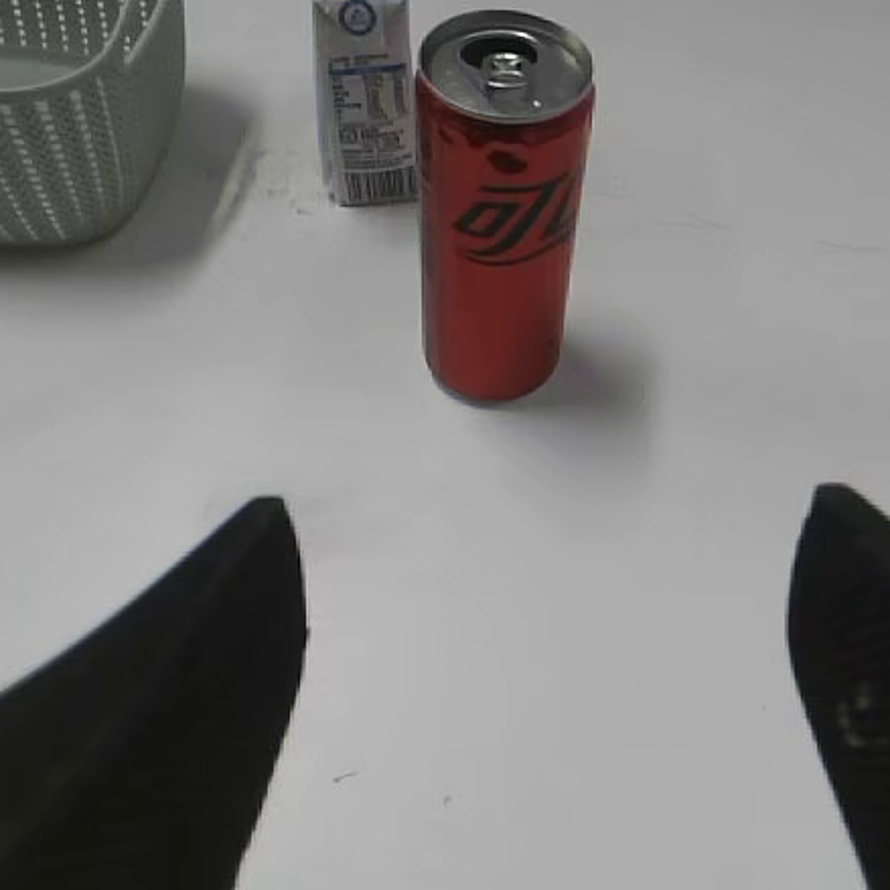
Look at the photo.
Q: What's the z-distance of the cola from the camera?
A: Maybe 0.299 meters.
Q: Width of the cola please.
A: Maybe 0.050 meters.
